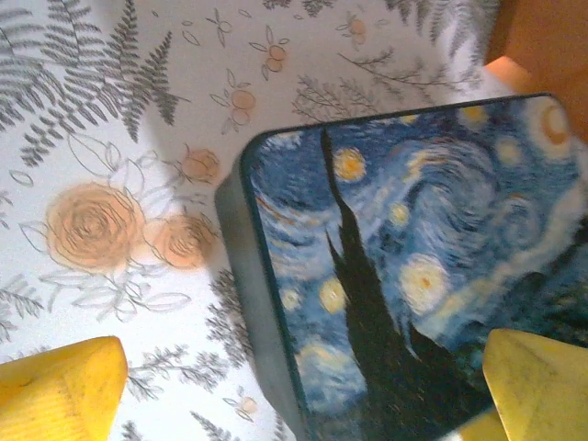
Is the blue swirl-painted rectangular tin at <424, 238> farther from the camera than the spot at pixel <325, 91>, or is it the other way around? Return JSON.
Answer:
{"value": "spot at pixel <325, 91>"}
